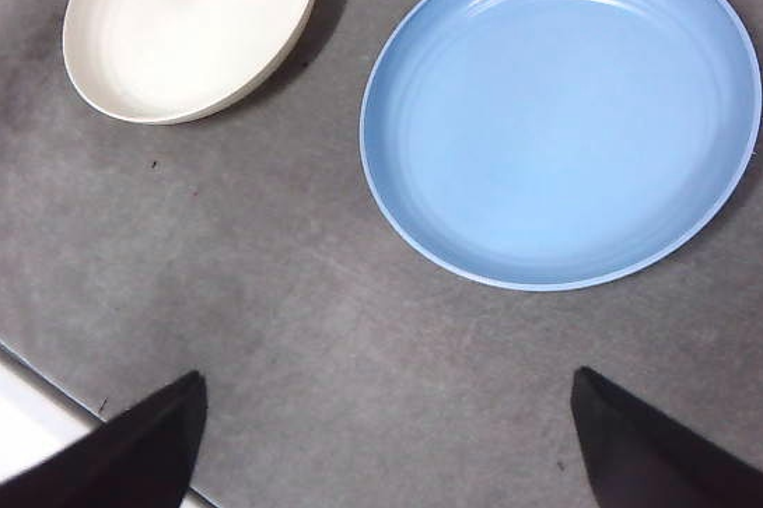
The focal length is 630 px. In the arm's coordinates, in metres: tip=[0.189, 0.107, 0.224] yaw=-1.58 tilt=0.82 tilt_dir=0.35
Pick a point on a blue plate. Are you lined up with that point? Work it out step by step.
Blue plate: at (560, 122)
Going straight down, the gripper lands at: (539, 454)
Offset right in the image ≈ 0.026 m
Offset up in the image ≈ 0.171 m
Image right, in the arm's axes = (cos(yaw), sin(yaw)) = (cos(-1.58), sin(-1.58)) = (-0.009, -1.000)
Image up, in the arm's axes = (-sin(yaw), cos(yaw)) = (1.000, -0.009)
Move = offset right × image right + offset up × image up = 0.026 × (-0.009, -1.000) + 0.171 × (1.000, -0.009) = (0.171, -0.028) m
New position = tip + move = (0.189, 0.107) + (0.171, -0.028) = (0.360, 0.079) m
Distance to move = √(0.171² + (-0.028)²) = 0.173 m
Lined up (within 0.02 m)? 0.173 ≥ 0.02, so no
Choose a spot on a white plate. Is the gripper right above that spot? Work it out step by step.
White plate: at (189, 6)
Going straight down, the gripper lands at: (539, 454)
Offset right in the image ≈ -0.219 m
Offset up in the image ≈ 0.306 m
Image right, in the arm's axes = (cos(yaw), sin(yaw)) = (cos(-1.58), sin(-1.58)) = (-0.009, -1.000)
Image up, in the arm's axes = (-sin(yaw), cos(yaw)) = (1.000, -0.009)
Move = offset right × image right + offset up × image up = -0.219 × (-0.009, -1.000) + 0.306 × (1.000, -0.009) = (0.308, 0.216) m
New position = tip + move = (0.189, 0.107) + (0.308, 0.216) = (0.497, 0.323) m
Distance to move = √(0.308² + 0.216²) = 0.376 m
Lined up (within 0.02 m)? 0.376 ≥ 0.02, so no
